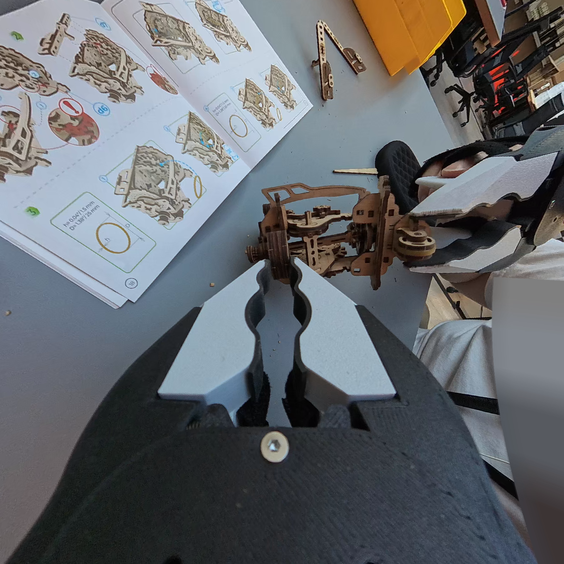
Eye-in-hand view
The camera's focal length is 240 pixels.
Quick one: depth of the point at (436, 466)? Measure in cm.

5.0 centimeters.

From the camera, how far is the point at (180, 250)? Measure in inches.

6.3 inches.

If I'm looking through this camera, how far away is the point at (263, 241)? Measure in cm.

15.9 centimeters.

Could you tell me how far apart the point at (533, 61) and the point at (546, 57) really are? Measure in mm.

950 millimeters.

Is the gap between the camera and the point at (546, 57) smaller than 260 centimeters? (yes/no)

No.

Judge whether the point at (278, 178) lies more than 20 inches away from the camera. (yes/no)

No.

